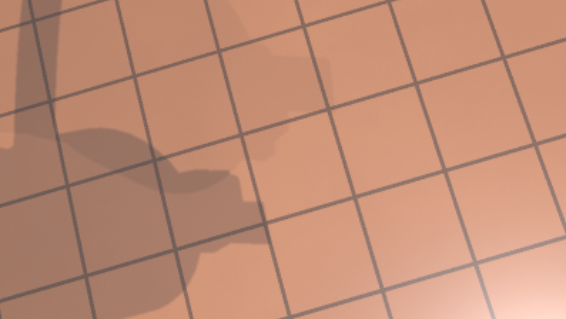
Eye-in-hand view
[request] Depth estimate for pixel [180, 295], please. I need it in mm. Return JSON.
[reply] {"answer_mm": 206}
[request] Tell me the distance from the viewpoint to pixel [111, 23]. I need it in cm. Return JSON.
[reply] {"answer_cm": 22.3}
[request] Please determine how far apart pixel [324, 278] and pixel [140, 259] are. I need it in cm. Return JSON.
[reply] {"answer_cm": 7.5}
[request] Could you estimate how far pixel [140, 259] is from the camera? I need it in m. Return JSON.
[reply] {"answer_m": 0.210}
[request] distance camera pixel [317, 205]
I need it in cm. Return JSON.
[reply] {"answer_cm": 20.3}
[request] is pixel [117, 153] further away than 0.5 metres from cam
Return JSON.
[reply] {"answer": false}
